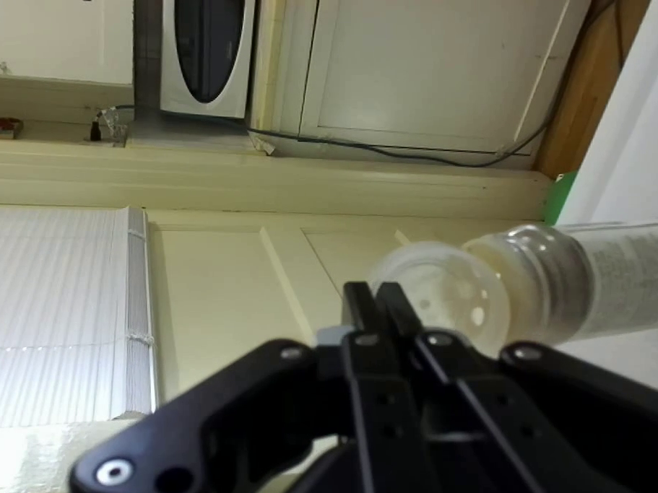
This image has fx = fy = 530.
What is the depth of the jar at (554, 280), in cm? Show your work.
Real span ≈ 4.3 cm
Endpoints: (546, 226), (563, 342)
Span in the image = √((563 - 546)² + (342 - 226)²) = 117 px
Distance from the camera = focal length · real span / span in the image = 530 · 4.3 / 117 = 19.5 cm
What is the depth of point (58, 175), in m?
1.334
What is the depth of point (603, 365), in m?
0.264
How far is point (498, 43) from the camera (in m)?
1.594
